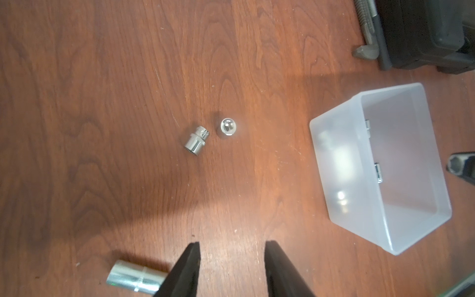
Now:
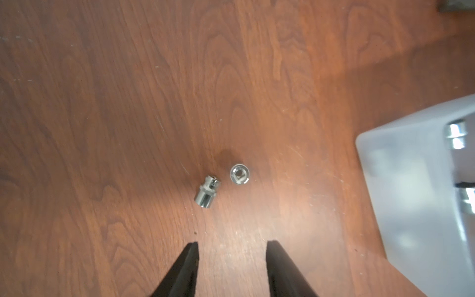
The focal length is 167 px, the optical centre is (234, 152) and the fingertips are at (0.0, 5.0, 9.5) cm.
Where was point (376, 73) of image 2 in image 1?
[321, 82]
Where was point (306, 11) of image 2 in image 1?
[280, 28]
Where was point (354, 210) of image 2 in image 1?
[308, 177]
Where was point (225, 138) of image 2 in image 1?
[214, 102]
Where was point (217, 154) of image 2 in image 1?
[206, 113]
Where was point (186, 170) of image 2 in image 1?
[176, 122]
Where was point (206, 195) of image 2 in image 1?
[197, 141]
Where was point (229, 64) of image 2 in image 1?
[224, 45]
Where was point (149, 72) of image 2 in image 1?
[154, 30]
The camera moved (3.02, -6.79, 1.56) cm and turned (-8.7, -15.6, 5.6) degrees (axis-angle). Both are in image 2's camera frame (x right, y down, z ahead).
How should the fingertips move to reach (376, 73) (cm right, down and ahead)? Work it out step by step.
In image 1: (321, 82)
Lens distortion: small
Without the rotation = (321, 82) rotated by (8.7, 15.6, -5.6) degrees = (392, 16)
Disparity in y = 16 - 73 = -57 px
Pixels from centre = 16 - 152 = -136 px
Depth = (focal length * move down - pixels from centre * move ahead) / disparity = (167 * (-6.79) - (-136) * 1.56) / (-57) = (-1133.93 - (-212.16)) / (-57) = -921.77 / (-57) = 16.2 cm
Right of the camera ≈ 13.9 cm
Down from the camera ≈ -7.2 cm
Offset = (right, down, depth) - fingertips = (13.9, -7.2, 16.2) - (0.0, 5.0, 9.5) = (13.9, -12.2, 6.7) cm
Would the fingertips close on that exact spot? no
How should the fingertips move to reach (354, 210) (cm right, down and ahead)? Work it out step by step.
In image 1: (308, 177)
Lens distortion: small
Without the rotation = (308, 177) rotated by (8.7, 15.6, -5.6) degrees = (372, 142)
Disparity in y = 142 - 210 = -68 px
Pixels from centre = 142 - 152 = -10 px
Depth = (focal length * move down - pixels from centre * move ahead) / disparity = (167 * (-6.79) - (-10) * 1.56) / (-68) = (-1133.93 - (-15.6)) / (-68) = -1118.33 / (-68) = 16.4 cm
Right of the camera ≈ 11.9 cm
Down from the camera ≈ 5.4 cm
Offset = (right, down, depth) - fingertips = (11.9, 5.4, 16.4) - (0.0, 5.0, 9.5) = (11.9, 0.4, 6.9) cm
Would the fingertips close on that exact spot? no
